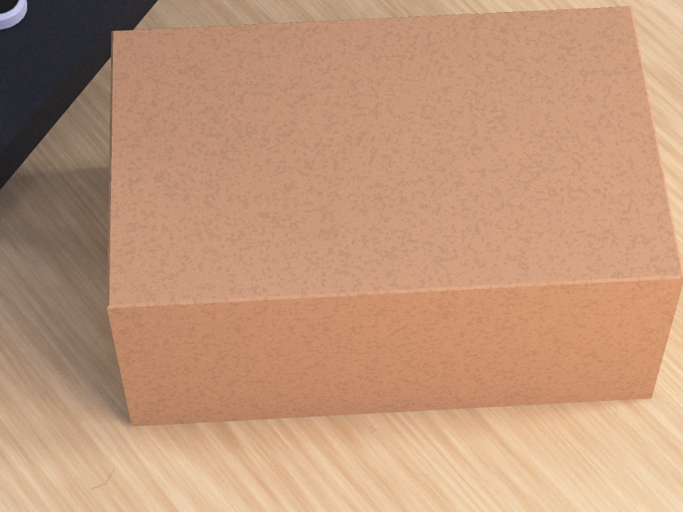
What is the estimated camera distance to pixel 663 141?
70.4 cm

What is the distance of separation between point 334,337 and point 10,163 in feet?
0.55

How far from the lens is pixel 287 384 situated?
0.62m

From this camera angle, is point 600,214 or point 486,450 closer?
point 600,214

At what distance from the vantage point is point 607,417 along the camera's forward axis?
0.64 m

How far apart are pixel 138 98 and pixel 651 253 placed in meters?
0.18

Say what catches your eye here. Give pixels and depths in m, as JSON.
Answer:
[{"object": "box", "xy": [386, 216], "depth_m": 0.589}]

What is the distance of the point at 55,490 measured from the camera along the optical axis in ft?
2.04

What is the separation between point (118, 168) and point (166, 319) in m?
0.06

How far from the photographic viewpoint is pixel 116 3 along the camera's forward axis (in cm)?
72.2

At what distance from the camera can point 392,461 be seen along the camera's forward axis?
628mm

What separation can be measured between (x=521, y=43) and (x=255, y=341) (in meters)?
0.14

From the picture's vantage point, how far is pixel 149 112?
0.61 meters

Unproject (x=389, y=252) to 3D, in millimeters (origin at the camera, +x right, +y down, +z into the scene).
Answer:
(15, -1, 581)

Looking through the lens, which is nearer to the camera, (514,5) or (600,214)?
(600,214)

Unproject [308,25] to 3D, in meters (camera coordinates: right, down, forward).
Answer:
(-0.012, -0.080, 0.635)

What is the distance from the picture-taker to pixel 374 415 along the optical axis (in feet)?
2.09
